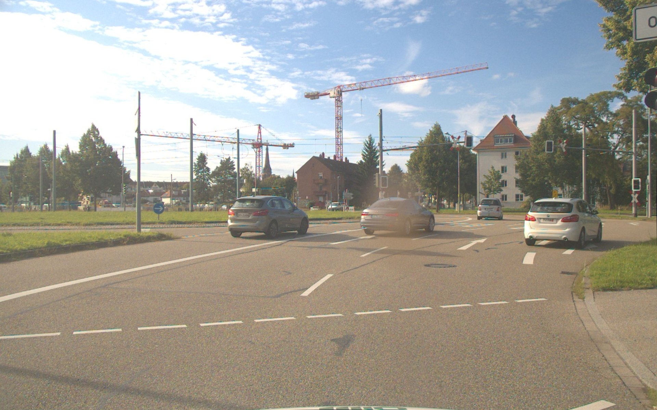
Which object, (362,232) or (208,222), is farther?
(208,222)

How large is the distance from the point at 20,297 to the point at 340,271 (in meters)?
5.97

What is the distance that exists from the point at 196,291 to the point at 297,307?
83.2 inches

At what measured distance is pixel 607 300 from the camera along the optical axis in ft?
28.2

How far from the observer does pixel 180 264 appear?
12889 mm

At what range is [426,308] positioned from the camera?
788 cm

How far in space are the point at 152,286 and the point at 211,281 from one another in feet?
3.65

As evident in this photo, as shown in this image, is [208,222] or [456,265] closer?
[456,265]

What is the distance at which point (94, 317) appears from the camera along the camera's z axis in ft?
22.9

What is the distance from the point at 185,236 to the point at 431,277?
1255cm

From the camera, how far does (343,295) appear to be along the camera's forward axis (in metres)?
8.87

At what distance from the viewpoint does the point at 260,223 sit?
66.4 feet

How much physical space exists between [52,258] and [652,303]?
12.8 metres

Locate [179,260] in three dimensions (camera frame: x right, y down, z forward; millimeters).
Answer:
(-3793, 1371, 13561)

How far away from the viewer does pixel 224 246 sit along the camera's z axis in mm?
17350

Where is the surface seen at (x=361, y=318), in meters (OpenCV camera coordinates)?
(0.36, 1.44, 7.14)

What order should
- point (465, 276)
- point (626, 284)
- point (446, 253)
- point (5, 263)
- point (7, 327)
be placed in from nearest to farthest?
point (7, 327) < point (626, 284) < point (465, 276) < point (5, 263) < point (446, 253)

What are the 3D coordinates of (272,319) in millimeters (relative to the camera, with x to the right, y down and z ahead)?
(-793, 1447, 7088)

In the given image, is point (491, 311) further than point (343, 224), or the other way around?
point (343, 224)

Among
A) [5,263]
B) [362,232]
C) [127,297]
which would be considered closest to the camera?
[127,297]

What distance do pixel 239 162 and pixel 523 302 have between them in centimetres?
5359

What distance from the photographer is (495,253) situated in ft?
51.5

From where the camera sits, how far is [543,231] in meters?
17.4
